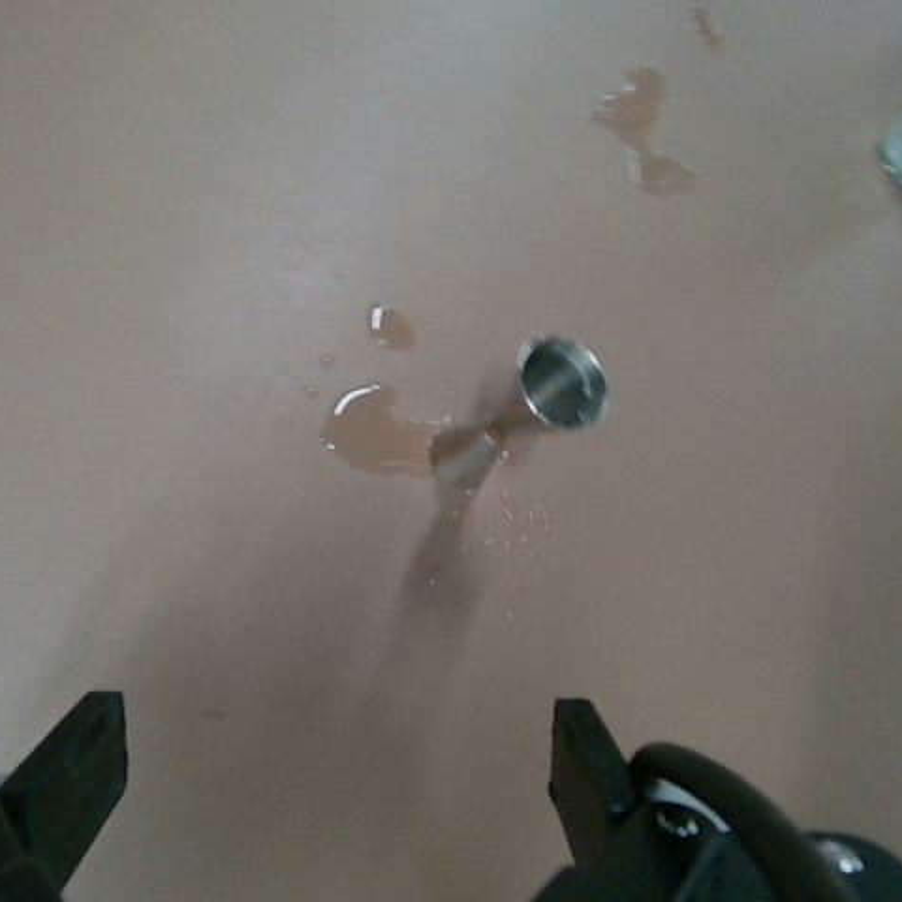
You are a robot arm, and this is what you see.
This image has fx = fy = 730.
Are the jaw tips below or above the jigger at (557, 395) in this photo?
below
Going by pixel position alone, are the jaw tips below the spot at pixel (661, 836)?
no
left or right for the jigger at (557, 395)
right
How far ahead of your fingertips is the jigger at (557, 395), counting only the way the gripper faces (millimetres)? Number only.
190
